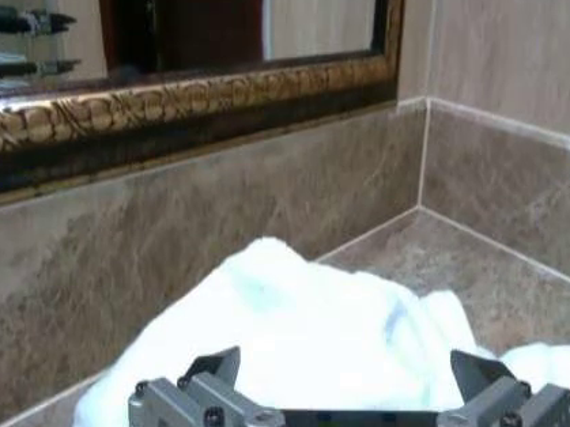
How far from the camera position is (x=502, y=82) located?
0.535 metres

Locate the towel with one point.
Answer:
(319, 340)

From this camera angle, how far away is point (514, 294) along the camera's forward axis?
47.5 centimetres

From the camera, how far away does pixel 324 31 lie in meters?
0.745

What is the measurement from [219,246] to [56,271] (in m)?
0.137

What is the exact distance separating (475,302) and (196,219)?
0.980ft

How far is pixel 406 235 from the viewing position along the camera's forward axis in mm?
575

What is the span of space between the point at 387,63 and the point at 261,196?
0.197 meters

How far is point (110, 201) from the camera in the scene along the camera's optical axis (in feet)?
1.148

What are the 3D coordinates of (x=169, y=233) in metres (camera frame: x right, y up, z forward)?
(-0.098, -0.013, 0.389)

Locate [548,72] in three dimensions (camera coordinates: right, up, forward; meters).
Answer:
(0.307, 0.123, 0.492)

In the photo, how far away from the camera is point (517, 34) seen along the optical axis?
0.513m

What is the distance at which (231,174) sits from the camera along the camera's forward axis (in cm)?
41.7

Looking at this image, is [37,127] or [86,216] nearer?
[37,127]

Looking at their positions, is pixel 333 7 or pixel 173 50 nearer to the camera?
pixel 333 7

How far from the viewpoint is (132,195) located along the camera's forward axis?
1.181 feet

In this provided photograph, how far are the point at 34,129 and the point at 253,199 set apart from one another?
0.196 metres

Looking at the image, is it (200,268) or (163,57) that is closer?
(200,268)
